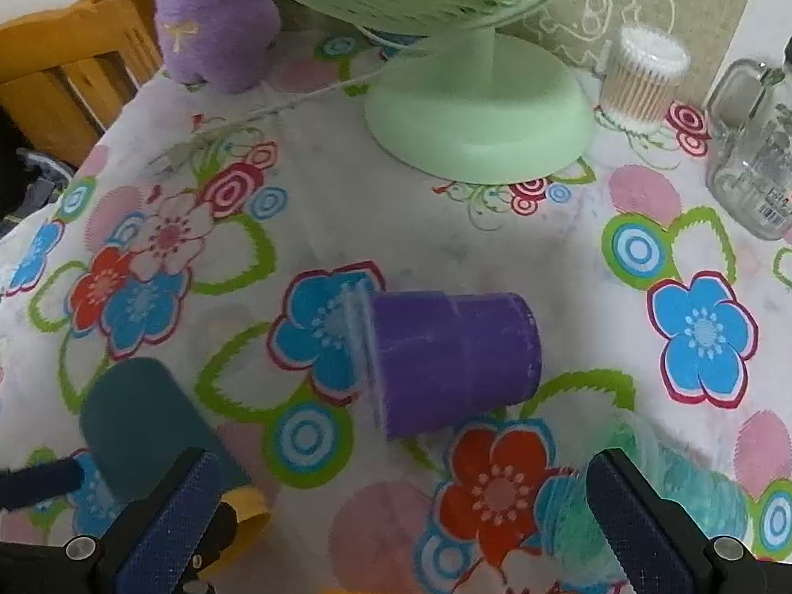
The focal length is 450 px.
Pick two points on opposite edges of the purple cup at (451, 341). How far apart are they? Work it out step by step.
Physical size ≈ 5.8 cm
Edge pixels: (445, 293), (463, 424)
Size in pixels = √((463 - 445)² + (424 - 293)²) = 132 px
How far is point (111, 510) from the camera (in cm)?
21.5
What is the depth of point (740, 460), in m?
0.198
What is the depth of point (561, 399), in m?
0.225
